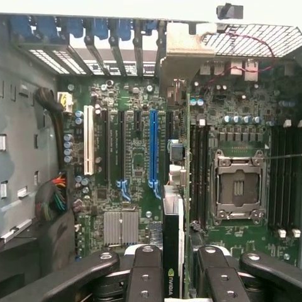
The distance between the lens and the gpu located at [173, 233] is 12.2 cm.
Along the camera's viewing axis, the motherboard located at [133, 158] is 32.5 cm out.
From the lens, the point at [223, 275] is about 8.2 cm away.
